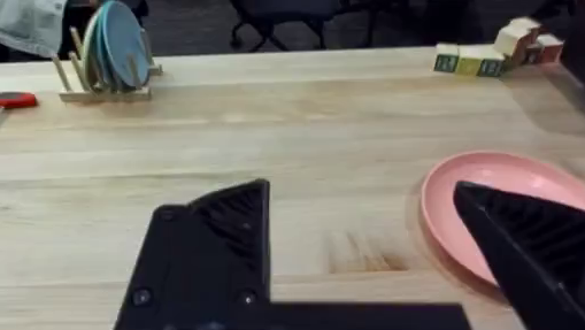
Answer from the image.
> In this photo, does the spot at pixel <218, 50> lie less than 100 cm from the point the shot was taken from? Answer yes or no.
No
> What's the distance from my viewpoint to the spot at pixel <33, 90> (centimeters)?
61.3 cm
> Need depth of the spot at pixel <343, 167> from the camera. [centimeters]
49.6 cm
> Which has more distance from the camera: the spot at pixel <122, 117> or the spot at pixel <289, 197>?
The spot at pixel <122, 117>
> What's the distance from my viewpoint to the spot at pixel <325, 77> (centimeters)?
63.2 cm
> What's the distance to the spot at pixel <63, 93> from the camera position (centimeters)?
58.3 cm
